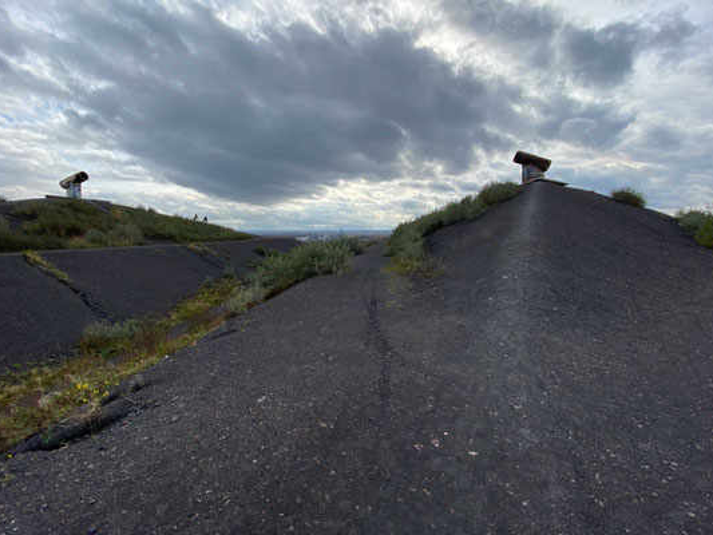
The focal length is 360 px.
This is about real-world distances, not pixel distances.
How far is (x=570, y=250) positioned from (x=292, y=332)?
716cm

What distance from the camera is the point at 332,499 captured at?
2.90 meters

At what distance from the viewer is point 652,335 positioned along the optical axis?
19.5 feet

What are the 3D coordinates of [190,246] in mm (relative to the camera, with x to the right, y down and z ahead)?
(-8010, -989, 17129)

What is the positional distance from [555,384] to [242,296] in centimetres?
802

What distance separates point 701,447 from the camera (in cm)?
353

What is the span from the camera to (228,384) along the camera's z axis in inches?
201

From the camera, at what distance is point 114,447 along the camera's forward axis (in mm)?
3772

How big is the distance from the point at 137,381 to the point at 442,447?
14.5ft

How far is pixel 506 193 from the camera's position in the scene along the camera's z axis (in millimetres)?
15923

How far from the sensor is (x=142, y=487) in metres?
3.12

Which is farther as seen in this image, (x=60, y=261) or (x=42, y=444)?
(x=60, y=261)

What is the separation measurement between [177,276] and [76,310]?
4.95m

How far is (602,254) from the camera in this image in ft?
30.9

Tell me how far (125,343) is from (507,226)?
11.0 meters

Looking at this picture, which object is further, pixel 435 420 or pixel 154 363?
pixel 154 363

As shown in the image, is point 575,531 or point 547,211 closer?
point 575,531

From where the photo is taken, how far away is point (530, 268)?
8.13 meters

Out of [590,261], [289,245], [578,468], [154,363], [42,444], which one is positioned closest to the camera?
[578,468]

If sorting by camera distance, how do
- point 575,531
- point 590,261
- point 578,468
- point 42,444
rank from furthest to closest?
point 590,261
point 42,444
point 578,468
point 575,531

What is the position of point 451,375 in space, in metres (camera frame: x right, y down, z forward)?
(1.23, 1.41, 4.77)

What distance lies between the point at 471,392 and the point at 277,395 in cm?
241

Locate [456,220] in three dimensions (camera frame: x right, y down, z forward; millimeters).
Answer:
(4157, -1971, 15275)
